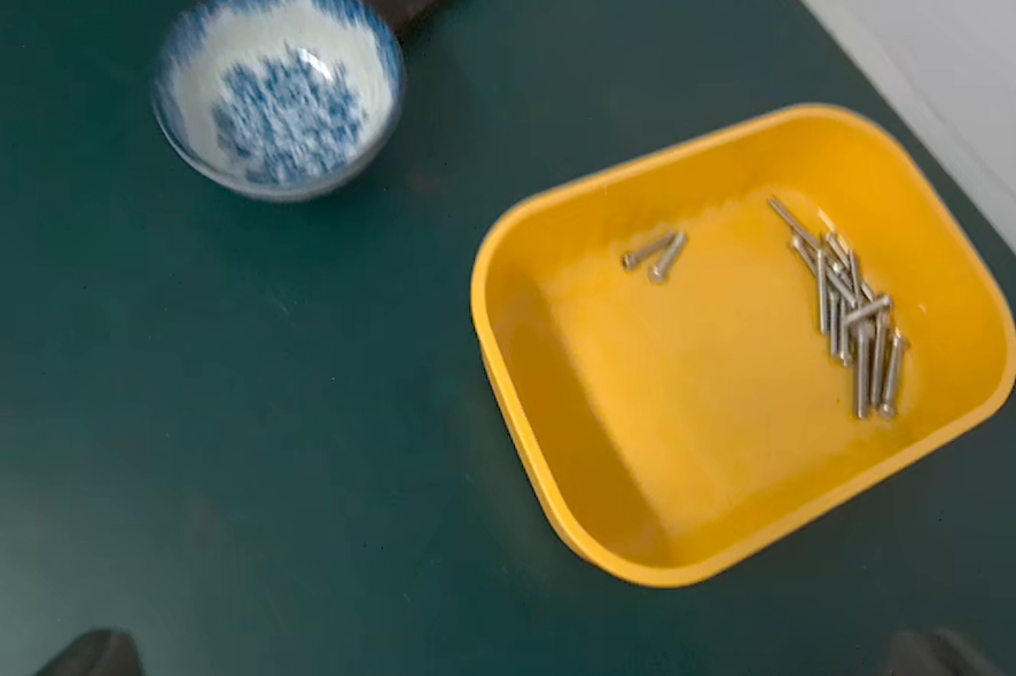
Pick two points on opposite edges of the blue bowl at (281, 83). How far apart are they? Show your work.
Real size ~ 12.5 cm
Opposite edges: (184, 160), (375, 11)
Size in the image = sqrt((375 - 184)**2 + (160 - 11)**2) = 242 px
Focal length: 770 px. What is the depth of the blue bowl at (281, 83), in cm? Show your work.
Depth = focal length * real size / size in the image = 770 * 12.5 / 242 = 39.8 cm
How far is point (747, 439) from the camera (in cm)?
40.7
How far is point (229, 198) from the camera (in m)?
0.421
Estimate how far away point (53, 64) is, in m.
0.441
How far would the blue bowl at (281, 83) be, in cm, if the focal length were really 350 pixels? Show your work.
Depth = focal length * real size / size in the image = 350 * 12.5 / 242 = 18.1 cm
